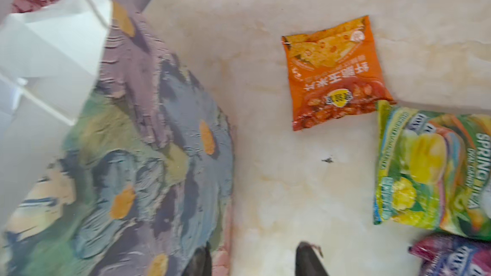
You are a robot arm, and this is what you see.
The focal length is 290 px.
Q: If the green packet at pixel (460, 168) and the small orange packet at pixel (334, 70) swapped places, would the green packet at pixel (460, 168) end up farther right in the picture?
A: no
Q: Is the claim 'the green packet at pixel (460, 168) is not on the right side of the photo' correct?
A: no
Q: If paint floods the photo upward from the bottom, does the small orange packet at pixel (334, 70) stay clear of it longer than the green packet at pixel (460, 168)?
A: yes
